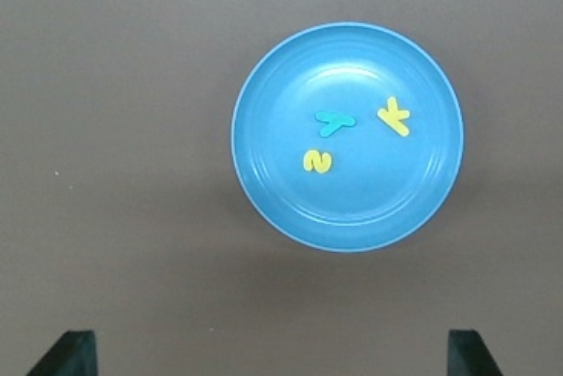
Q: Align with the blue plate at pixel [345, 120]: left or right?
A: Right, judging by the image.
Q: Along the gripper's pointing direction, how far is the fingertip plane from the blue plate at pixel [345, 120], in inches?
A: Approx. 14.3 inches.
